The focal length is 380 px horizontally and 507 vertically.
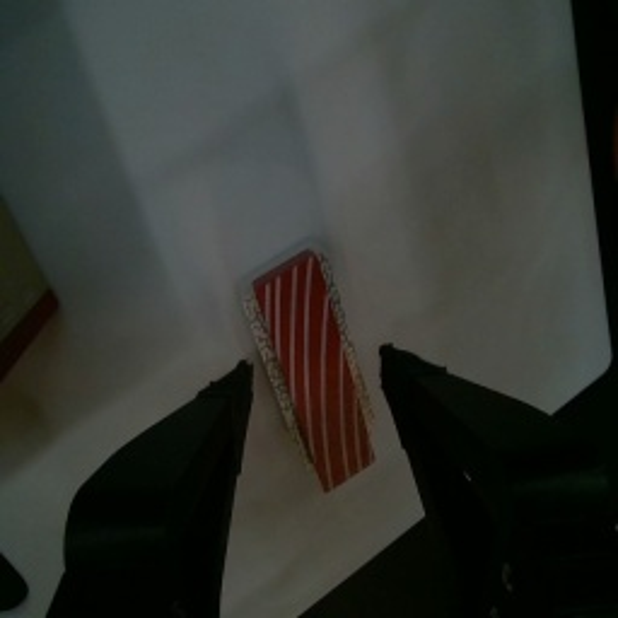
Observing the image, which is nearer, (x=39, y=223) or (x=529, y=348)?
(x=39, y=223)

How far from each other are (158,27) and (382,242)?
0.369 feet

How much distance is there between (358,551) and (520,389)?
0.387 feet

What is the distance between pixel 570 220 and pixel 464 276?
0.063 meters

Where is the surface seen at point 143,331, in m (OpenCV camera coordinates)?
(-0.072, 0.006, 0.165)

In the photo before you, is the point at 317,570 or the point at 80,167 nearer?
the point at 80,167

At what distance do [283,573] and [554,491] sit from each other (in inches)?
7.00

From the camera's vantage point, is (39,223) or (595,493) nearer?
(595,493)

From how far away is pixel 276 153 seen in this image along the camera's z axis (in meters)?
0.158

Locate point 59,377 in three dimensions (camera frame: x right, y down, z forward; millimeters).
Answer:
(-108, 21, 162)

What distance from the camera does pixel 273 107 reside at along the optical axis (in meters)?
0.154

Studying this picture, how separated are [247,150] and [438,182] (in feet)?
0.289

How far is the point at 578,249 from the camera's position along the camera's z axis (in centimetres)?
20.2

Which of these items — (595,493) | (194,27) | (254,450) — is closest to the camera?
(595,493)

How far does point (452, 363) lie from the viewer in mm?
203

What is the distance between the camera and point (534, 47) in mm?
170

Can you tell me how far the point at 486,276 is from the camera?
7.64 inches

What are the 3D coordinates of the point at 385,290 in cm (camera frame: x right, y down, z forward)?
(3.7, -0.8, 18.4)

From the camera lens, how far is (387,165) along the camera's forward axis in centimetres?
16.9

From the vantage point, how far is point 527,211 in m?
0.190

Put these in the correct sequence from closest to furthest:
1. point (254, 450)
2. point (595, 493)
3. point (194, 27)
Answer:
point (595, 493)
point (194, 27)
point (254, 450)

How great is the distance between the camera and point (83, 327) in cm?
15.9

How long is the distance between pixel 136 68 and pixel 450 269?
153 mm
